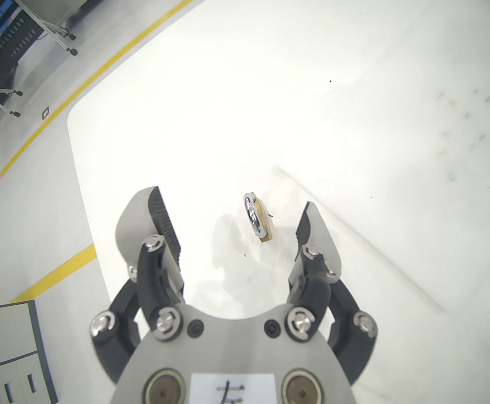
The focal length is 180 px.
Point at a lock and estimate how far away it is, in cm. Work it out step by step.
Position in the image: (258, 222)
Opposite edges: (249, 219), (268, 213)
Size in pixels = sqrt((268 - 249)^2 + (219 - 213)^2) = 20 px
Real size ≈ 2.0 cm
Depth = focal length * real size / size in pixels = 180 * 2.0 / 20 = 18.0 cm
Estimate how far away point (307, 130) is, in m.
0.188
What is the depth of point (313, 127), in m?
0.187
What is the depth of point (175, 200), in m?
0.218
